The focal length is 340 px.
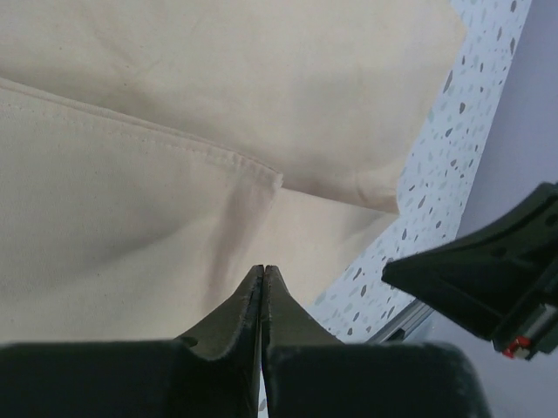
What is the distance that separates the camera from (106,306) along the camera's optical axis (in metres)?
0.163

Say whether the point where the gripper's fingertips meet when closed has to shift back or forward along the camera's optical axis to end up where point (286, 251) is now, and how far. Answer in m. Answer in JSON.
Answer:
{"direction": "forward", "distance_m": 0.092}

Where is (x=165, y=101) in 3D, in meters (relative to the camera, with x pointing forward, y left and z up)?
(0.186, 0.066, 0.061)

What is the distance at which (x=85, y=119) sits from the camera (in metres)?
0.130

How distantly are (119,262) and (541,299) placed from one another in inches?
9.15

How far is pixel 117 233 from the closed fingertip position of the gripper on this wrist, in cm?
7.0

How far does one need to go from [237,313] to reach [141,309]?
10.8 centimetres

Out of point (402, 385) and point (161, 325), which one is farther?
point (161, 325)

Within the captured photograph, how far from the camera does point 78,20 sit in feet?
0.480

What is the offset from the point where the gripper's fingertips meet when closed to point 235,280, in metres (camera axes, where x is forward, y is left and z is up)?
(0.063, 0.022, -0.018)

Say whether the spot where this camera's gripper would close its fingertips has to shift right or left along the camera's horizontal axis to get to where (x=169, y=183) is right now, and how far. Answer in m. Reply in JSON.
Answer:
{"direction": "left", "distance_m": 0.046}

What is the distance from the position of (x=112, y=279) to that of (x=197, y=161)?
0.069m

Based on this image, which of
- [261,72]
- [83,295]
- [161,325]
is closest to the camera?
[83,295]

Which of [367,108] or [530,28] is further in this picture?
[530,28]

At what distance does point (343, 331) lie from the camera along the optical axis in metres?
0.482

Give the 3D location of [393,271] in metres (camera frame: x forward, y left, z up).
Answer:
(0.249, -0.080, -0.044)

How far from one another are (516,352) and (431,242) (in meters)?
0.400

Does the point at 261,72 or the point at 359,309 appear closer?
the point at 261,72

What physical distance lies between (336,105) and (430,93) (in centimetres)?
16.1

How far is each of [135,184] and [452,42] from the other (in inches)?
14.96

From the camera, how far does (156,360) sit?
0.032m

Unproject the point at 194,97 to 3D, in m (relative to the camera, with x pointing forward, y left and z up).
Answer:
(0.196, 0.052, 0.067)

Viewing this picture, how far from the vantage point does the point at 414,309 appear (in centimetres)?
67.2

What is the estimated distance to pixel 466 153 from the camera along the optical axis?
54.2cm

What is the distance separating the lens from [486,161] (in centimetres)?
61.9

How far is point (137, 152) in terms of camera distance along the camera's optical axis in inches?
5.72

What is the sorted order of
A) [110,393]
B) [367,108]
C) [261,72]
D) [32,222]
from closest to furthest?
1. [110,393]
2. [32,222]
3. [261,72]
4. [367,108]
